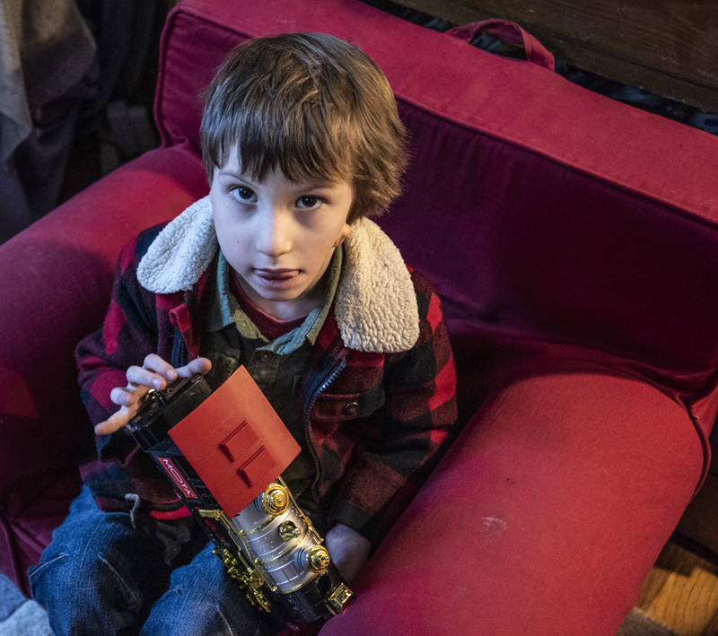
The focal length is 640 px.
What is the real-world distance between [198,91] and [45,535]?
2.37 feet

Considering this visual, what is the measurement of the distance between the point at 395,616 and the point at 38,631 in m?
0.80

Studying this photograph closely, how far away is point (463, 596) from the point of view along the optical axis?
2.14 ft

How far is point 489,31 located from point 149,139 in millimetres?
849

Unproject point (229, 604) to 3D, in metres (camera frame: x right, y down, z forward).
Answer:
(-0.16, 0.36, 0.80)

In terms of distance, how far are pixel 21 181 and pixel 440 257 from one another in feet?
3.23

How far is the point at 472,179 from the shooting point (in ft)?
2.86

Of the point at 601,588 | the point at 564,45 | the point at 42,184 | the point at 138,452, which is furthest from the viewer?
the point at 42,184

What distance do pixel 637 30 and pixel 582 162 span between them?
1.02 ft

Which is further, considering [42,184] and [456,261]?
[42,184]

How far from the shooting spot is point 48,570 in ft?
2.70

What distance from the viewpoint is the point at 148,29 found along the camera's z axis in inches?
54.6

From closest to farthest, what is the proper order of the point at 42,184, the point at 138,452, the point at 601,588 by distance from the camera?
1. the point at 601,588
2. the point at 138,452
3. the point at 42,184

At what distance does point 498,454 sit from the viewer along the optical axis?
79cm

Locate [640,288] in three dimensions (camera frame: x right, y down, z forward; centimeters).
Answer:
(36, -4, 82)

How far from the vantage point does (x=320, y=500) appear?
890mm

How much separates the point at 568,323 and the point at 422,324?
0.22 metres

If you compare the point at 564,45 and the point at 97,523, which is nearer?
the point at 97,523

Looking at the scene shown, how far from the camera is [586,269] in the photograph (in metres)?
0.84

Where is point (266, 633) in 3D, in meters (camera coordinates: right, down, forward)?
(-0.12, 0.40, 0.82)

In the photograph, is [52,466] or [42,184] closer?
[52,466]

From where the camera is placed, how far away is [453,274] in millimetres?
967

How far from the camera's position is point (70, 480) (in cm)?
98
